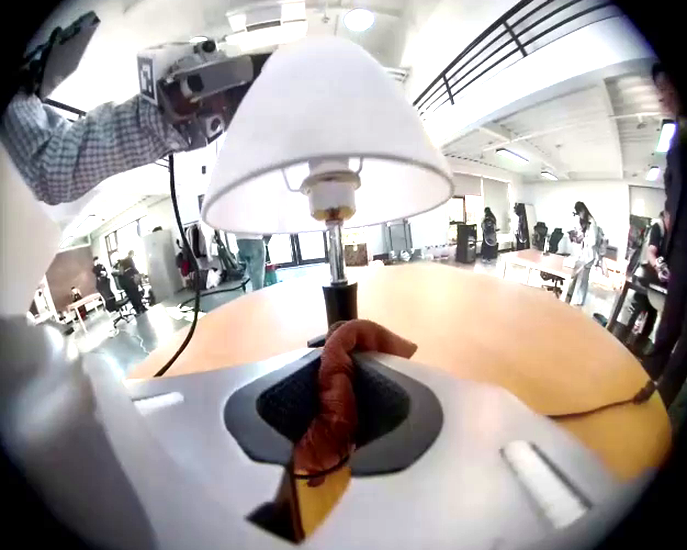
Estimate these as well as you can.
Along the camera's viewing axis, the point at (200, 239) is 2910 mm out.
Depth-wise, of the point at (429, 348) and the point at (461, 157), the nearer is the point at (429, 348).
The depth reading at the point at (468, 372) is 167 mm.
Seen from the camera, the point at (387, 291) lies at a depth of 453 mm.
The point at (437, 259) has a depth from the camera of 3639 mm.
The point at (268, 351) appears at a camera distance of 255 mm.
